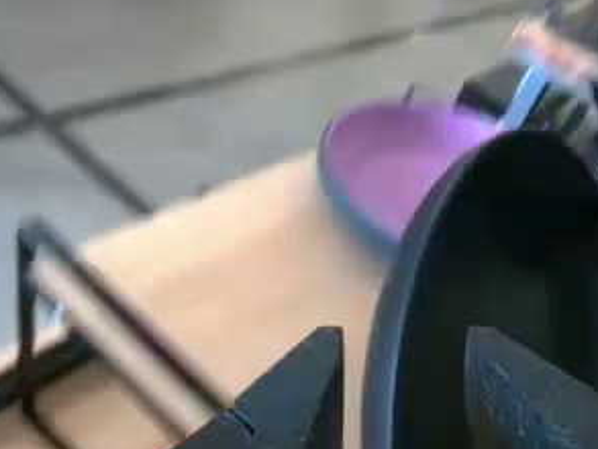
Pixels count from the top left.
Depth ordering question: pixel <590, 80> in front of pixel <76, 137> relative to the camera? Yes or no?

yes

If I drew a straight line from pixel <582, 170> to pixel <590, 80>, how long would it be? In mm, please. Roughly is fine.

109 millimeters

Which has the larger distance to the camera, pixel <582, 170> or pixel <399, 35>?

pixel <399, 35>

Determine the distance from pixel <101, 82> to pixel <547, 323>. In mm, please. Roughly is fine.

2428 millimeters

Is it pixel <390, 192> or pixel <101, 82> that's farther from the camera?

pixel <101, 82>

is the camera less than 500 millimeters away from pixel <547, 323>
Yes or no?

yes

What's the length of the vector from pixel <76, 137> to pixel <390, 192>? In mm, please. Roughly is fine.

1892 millimeters

